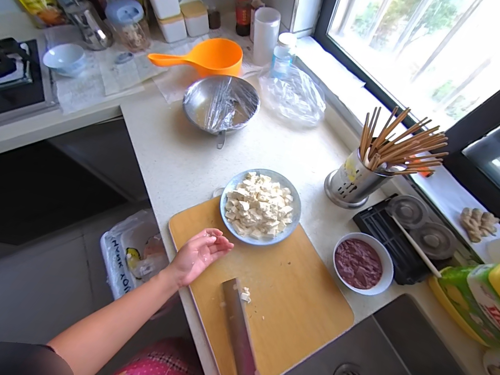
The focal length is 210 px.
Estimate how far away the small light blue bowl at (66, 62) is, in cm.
72.8
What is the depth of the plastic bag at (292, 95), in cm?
66.9
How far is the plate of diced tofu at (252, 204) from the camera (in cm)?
51.6
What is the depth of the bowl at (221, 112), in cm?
64.8
